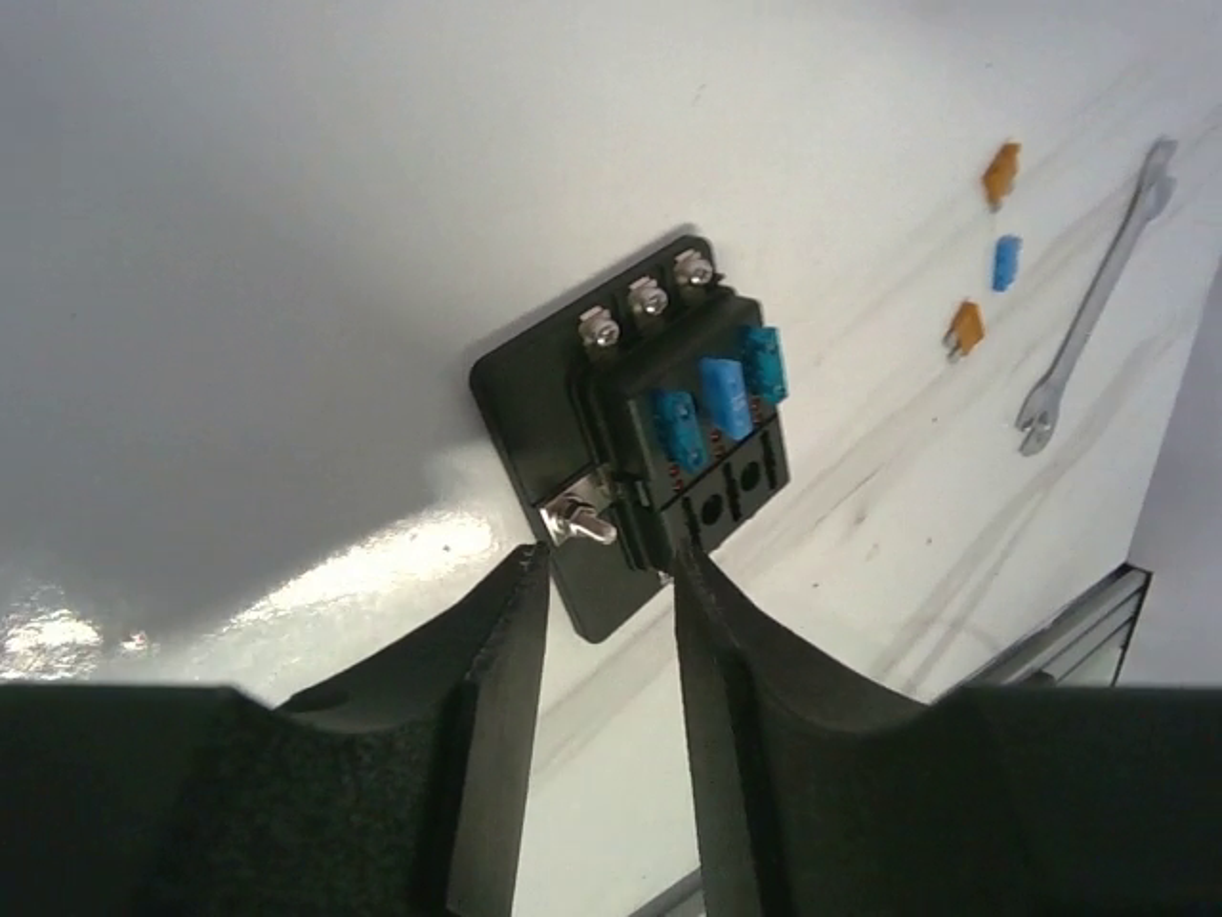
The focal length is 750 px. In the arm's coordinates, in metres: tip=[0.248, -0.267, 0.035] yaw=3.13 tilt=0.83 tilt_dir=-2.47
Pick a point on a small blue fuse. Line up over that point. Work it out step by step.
Small blue fuse: pixel (760, 342)
Spot straight below the gripper: (503, 505)
Error right in the picture ≈ 0.058 m
Error up in the picture ≈ 0.034 m
Picture right, in the arm's axes = (cos(yaw), sin(yaw)) = (cos(3.13), sin(3.13)) = (-1.000, 0.012)
Picture up, in the arm's axes = (-sin(yaw), cos(yaw)) = (-0.012, -1.000)
Move = error right × picture right + error up × picture up = 0.058 × (-1.000, 0.012) + 0.034 × (-0.012, -1.000) = (-0.058, -0.033) m
New position = tip + move = (0.248, -0.267) + (-0.058, -0.033) = (0.190, -0.300) m
Length of the move = √((-0.058)² + (-0.033)²) = 0.067 m
Lined up before moving (within 0.02 m)? 0.067 ≥ 0.02, so no
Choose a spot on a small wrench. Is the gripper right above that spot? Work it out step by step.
Small wrench: pixel (1156, 186)
Spot straight below the gripper: (503, 505)
Error right in the picture ≈ 0.379 m
Error up in the picture ≈ 0.060 m
Picture right, in the arm's axes = (cos(yaw), sin(yaw)) = (cos(3.13), sin(3.13)) = (-1.000, 0.012)
Picture up, in the arm's axes = (-sin(yaw), cos(yaw)) = (-0.012, -1.000)
Move = error right × picture right + error up × picture up = 0.379 × (-1.000, 0.012) + 0.060 × (-0.012, -1.000) = (-0.380, -0.055) m
New position = tip + move = (0.248, -0.267) + (-0.380, -0.055) = (-0.132, -0.322) m
Length of the move = √((-0.380)² + (-0.055)²) = 0.384 m
Lined up (within 0.02 m)? 0.384 ≥ 0.02, so no
